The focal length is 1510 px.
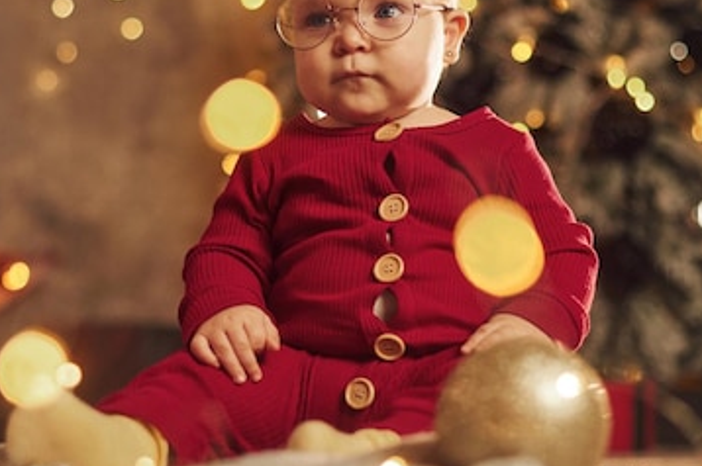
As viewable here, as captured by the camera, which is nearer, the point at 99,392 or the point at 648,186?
the point at 99,392

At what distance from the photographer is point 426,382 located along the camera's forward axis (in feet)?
4.00

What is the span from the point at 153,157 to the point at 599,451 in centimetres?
252

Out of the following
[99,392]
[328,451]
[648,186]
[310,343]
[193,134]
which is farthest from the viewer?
[193,134]

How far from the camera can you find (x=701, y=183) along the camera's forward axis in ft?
9.64

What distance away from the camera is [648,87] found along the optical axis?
2941 mm

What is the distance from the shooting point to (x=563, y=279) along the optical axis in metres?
1.28

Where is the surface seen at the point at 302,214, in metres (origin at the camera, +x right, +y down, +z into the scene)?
(-0.04, -0.02, 1.37)

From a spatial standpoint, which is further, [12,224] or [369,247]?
[12,224]

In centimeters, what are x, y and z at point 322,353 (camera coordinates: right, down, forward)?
(-2, 10, 131)

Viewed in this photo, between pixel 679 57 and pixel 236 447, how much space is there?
1.96 meters

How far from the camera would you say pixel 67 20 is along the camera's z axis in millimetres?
3374

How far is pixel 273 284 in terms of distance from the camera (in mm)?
1390

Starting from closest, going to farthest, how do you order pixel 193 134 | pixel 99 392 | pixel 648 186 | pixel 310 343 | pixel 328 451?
pixel 328 451 < pixel 310 343 < pixel 99 392 < pixel 648 186 < pixel 193 134

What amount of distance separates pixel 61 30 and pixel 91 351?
843 mm

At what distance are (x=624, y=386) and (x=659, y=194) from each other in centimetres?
49

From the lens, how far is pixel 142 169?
340 cm

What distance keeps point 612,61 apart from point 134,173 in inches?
44.1

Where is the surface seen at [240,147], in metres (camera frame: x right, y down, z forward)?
(-0.26, -0.20, 3.47)

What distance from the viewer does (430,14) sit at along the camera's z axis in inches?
53.5

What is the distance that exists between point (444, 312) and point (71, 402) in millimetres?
365

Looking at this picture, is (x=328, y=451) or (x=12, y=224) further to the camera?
(x=12, y=224)

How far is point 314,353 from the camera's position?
51.7 inches
